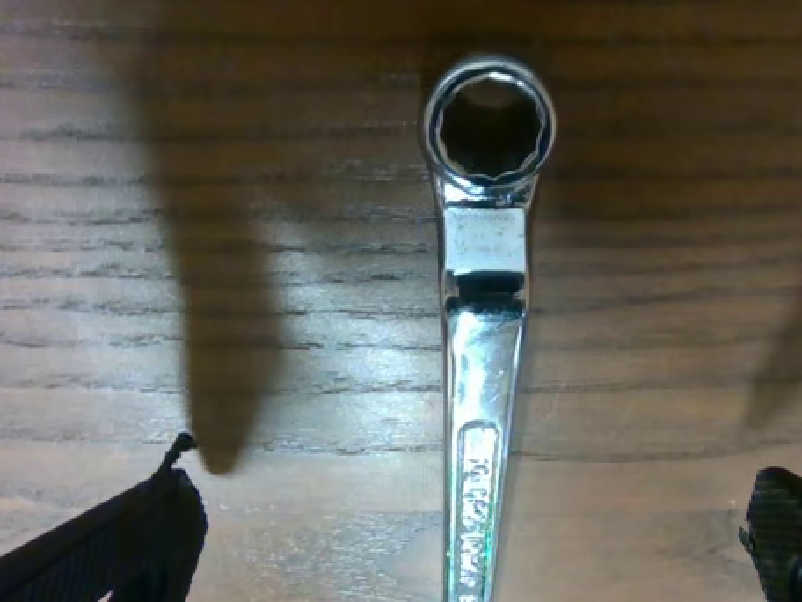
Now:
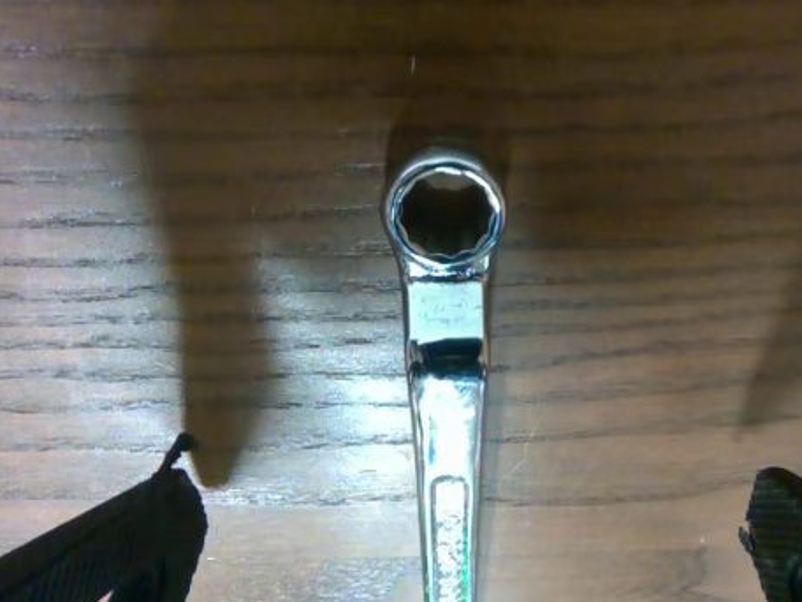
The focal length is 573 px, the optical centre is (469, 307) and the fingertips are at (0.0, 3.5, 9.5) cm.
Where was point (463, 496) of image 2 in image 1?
[494, 446]
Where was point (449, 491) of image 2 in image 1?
[478, 440]
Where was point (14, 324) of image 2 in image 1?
[18, 249]
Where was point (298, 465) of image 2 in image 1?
[316, 411]
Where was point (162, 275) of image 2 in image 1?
[176, 197]
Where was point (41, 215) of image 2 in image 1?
[45, 125]
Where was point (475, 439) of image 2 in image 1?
[510, 384]
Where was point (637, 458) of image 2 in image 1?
[671, 413]
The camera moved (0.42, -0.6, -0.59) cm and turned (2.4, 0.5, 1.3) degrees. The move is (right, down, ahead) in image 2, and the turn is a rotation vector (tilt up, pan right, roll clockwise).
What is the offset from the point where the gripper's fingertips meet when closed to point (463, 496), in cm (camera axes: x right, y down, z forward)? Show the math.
In image 1: (494, 446)
Lens distortion: small
Corrected for the turn = (494, 446) rotated by (-2.4, -0.5, -1.3) degrees = (493, 471)
Disparity in x = 493 − 463 = 30 px
Pixels from centre = 493 − 469 = 24 px
Depth = (focal length × move right − pixels from centre × move ahead) ÷ disparity = (573 × 0.42 − 24 × (-0.59)) ÷ 30 = (240.66 − (-14.16)) ÷ 30 = 254.82 ÷ 30 = 8.5 cm
Right of the camera = (x − centre x) × depth ÷ focal length = (463 − 469) × 8.5 ÷ 573 = -0.1 cm
Down from the camera = (y − centre y) × depth ÷ focal length = (496 − 307) × 8.5 ÷ 573 = 2.8 cm
Offset = (right, down, depth) − fingertips = (-0.1, 2.8, 8.5) − (0.0, 3.5, 9.5) = (-0.1, -0.7, -1.0) cm
Would closing now pinch that exact spot? maybe
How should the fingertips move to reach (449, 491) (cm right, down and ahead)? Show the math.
In image 1: (478, 440)
Lens distortion: small
Corrected for the turn = (478, 440) rotated by (-2.4, -0.5, -1.3) degrees = (476, 465)
Disparity in x = 476 − 449 = 27 px
Pixels from centre = 476 − 469 = 7 px
Depth = (focal length × move right − pixels from centre × move ahead) ÷ disparity = (573 × 0.42 − 7 × (-0.59)) ÷ 27 = (240.66 − (-4.13)) ÷ 27 = 244.79 ÷ 27 = 9.1 cm
Right of the camera = (x − centre x) × depth ÷ focal length = (449 − 469) × 9.1 ÷ 573 = -0.3 cm
Down from the camera = (y − centre y) × depth ÷ focal length = (491 − 307) × 9.1 ÷ 573 = 2.9 cm
Offset = (right, down, depth) − fingertips = (-0.3, 2.9, 9.1) − (0.0, 3.5, 9.5) = (-0.3, -0.6, -0.4) cm
Would closing now pinch that exact spot? yes
